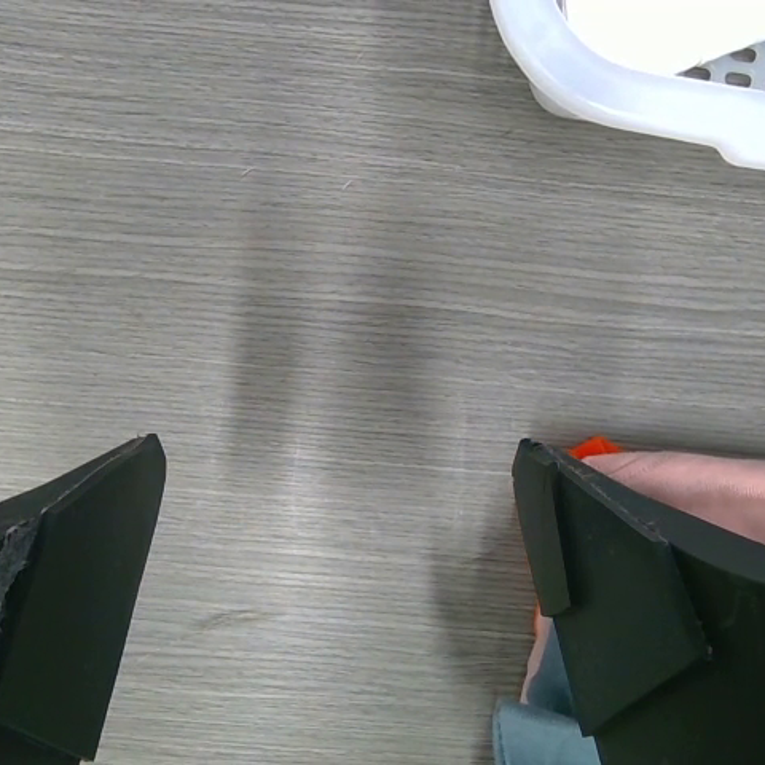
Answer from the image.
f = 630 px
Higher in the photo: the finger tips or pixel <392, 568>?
In the photo, the finger tips appear higher than pixel <392, 568>.

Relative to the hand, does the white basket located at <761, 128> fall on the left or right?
The white basket located at <761, 128> lies to the gripper's right.

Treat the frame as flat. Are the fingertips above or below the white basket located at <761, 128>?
The fingertips appear below the white basket located at <761, 128> in the frame.

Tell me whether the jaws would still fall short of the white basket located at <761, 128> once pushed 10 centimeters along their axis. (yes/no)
No.

